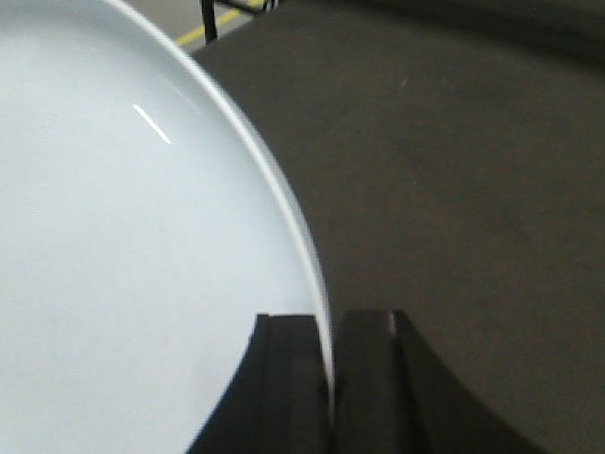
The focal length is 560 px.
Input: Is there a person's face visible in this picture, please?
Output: No, there is no face visible in the picture.
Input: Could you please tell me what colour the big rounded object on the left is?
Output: It is white, with a slight bluish-grey tint.
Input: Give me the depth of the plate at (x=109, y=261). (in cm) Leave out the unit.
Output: 15.3
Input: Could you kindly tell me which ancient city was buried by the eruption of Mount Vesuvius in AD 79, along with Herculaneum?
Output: Pompeii
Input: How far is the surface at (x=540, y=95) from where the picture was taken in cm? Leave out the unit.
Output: 75.7
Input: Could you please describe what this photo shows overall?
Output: A large, smooth, rounded object with a thin rim, which looks like a plate or shallow dish, fills the left side very close to the camera. Dark shapes that are probably the gripper's fingers appear at the bottom edge, over a dark, plain surface. A yellow strip and a dark bar can be seen near the top left.
